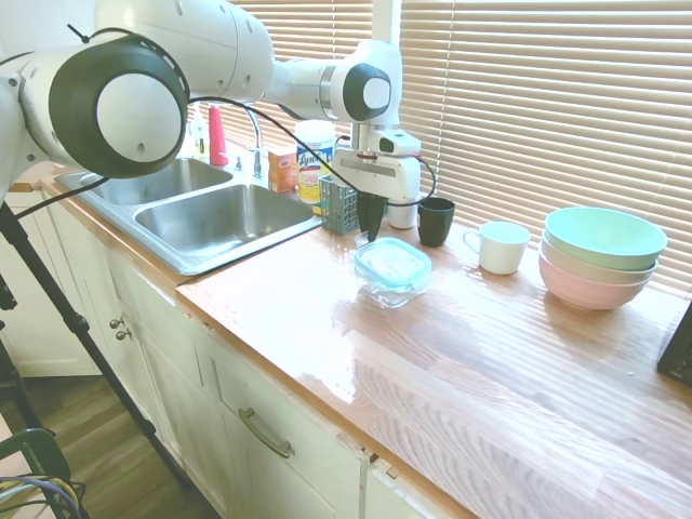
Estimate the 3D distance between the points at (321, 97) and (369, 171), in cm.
17.2
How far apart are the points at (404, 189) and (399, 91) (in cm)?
16.7
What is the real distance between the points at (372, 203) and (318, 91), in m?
0.232
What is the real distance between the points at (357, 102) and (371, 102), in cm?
2.7
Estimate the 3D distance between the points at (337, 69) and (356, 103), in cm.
5.6
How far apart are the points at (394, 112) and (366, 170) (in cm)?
11.2
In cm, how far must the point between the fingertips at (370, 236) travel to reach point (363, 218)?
3.8
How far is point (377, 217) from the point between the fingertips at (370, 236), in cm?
4.5
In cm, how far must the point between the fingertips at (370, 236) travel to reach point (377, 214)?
5.2
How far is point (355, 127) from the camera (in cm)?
73.9
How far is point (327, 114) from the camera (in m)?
0.671
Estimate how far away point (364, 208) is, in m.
0.817
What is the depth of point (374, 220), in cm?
81.0
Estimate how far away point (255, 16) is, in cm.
46.4
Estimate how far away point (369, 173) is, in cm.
77.6
